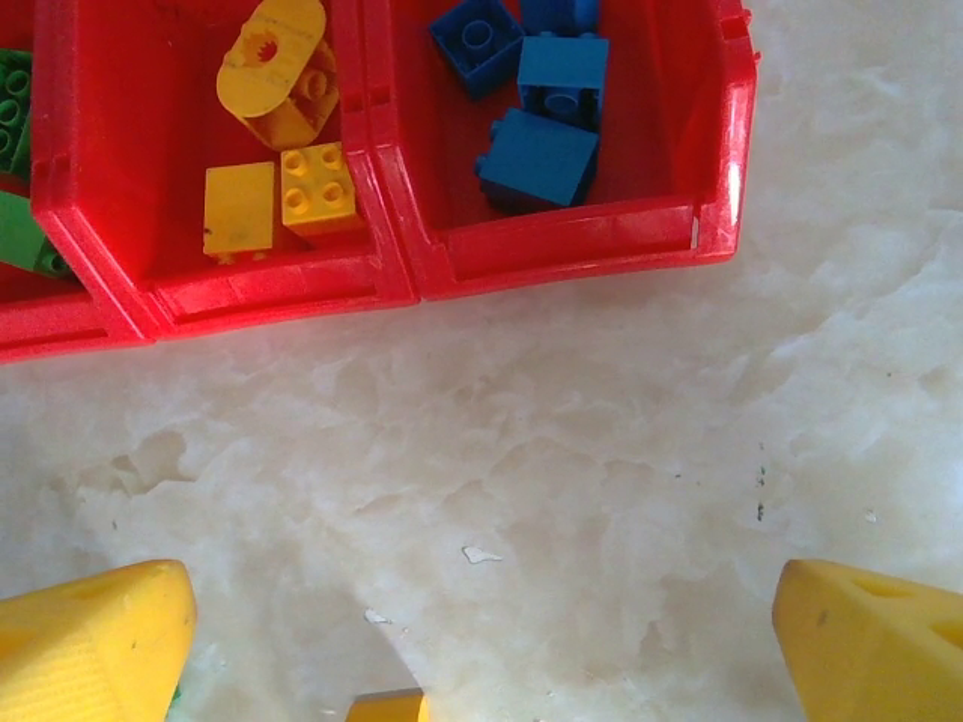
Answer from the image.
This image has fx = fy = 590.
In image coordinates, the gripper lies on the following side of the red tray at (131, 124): right.
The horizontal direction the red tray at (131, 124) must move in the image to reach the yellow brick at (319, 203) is right.
